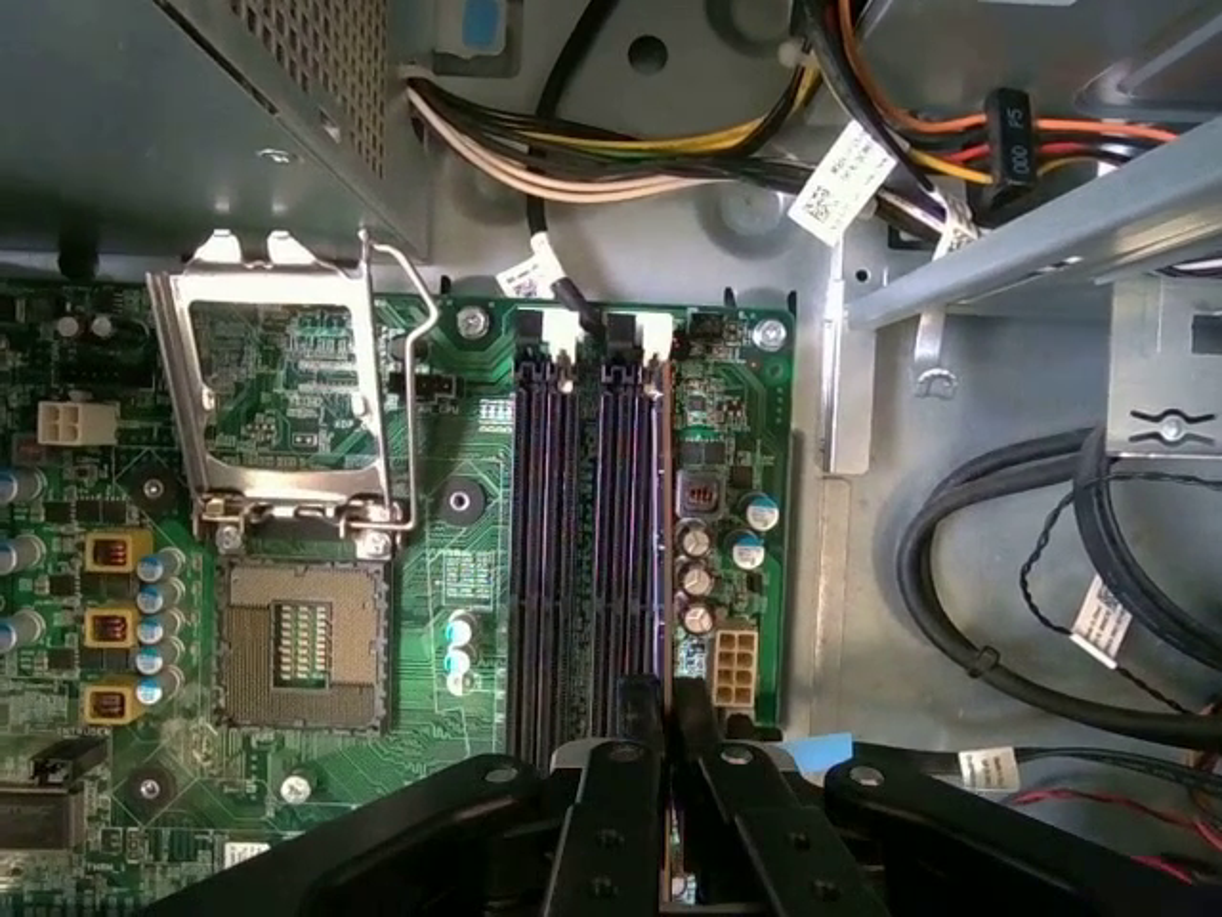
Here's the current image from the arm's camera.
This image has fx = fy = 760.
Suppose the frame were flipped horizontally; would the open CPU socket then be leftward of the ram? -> No
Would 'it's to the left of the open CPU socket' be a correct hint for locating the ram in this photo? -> No
